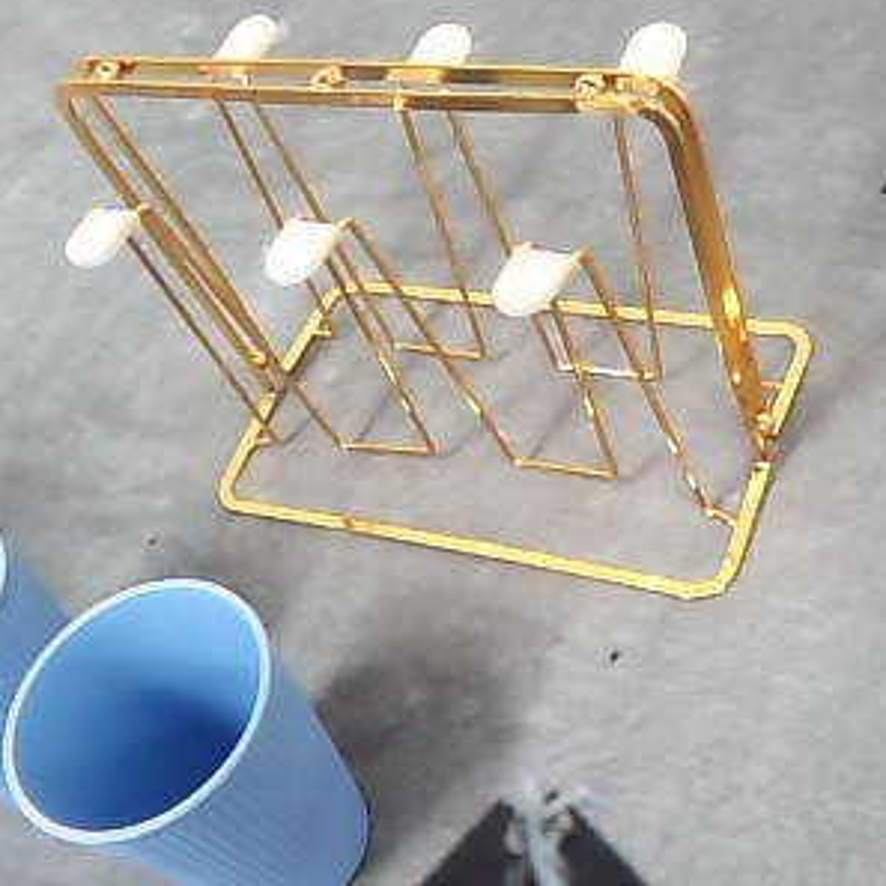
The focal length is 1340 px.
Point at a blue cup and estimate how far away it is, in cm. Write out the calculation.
Position in the image: (168, 747)
Endpoints: (30, 670), (363, 800)
Span in pixels = sqrt((363 - 30)**2 + (800 - 670)**2) = 357 px
Actual span ~ 11.5 cm
Depth = focal length * actual span / span in pixels = 1340 * 11.5 / 357 = 43.2 cm
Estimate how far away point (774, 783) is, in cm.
43.2
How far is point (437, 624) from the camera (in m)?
0.502
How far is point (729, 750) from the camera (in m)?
0.442
